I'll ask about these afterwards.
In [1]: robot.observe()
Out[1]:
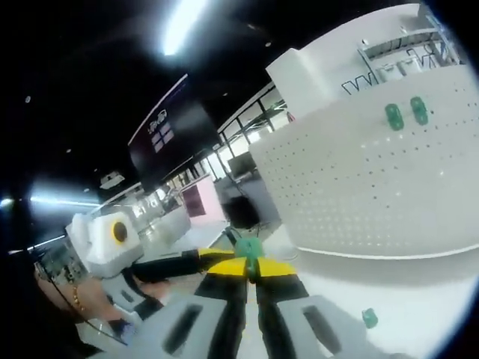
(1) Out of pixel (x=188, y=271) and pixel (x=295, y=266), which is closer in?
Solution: Pixel (x=188, y=271)
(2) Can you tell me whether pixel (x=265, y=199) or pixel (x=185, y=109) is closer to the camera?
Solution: Pixel (x=185, y=109)
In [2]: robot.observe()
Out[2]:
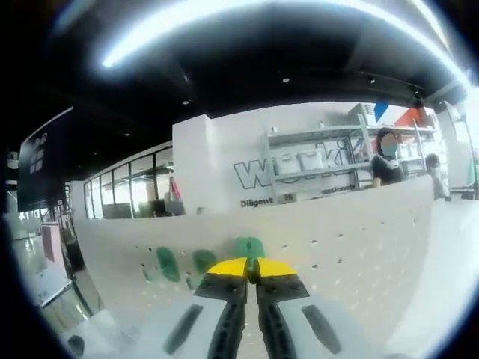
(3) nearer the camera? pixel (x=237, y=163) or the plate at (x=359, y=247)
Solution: The plate at (x=359, y=247)
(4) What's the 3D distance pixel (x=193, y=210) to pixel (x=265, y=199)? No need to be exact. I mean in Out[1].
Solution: 194 centimetres
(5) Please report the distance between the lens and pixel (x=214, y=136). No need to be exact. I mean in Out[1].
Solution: 53 centimetres
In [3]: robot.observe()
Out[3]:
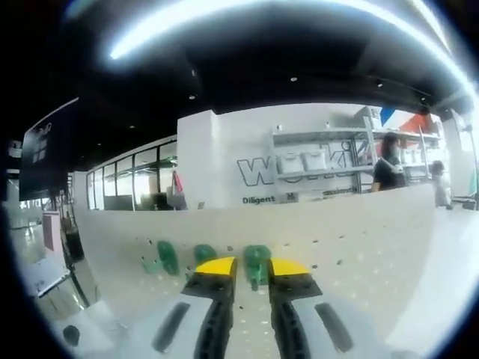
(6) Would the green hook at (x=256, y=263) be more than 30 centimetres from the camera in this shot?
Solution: No
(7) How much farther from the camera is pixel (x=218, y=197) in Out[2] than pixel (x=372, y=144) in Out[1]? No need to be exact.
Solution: 239 centimetres
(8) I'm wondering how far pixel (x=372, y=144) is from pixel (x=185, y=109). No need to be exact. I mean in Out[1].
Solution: 61 centimetres
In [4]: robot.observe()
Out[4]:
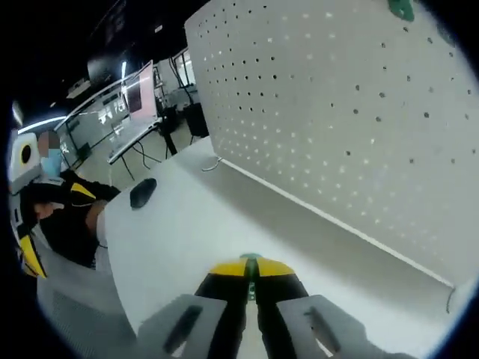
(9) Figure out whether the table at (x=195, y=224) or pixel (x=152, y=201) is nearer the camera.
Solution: The table at (x=195, y=224)
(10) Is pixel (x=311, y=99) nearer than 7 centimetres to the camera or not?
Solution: No
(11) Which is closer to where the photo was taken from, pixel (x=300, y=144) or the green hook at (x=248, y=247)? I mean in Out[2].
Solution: The green hook at (x=248, y=247)
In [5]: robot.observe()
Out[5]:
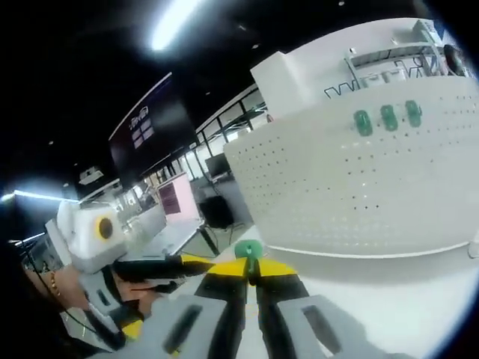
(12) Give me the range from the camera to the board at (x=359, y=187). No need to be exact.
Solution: 25 centimetres
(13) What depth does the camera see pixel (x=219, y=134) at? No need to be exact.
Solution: 484 centimetres
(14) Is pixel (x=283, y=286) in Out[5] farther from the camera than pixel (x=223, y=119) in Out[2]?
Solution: No
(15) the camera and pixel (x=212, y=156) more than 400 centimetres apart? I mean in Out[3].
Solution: No
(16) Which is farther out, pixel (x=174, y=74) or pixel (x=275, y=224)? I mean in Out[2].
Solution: Pixel (x=174, y=74)
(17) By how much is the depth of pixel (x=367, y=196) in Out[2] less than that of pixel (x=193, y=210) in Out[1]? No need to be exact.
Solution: 71 centimetres
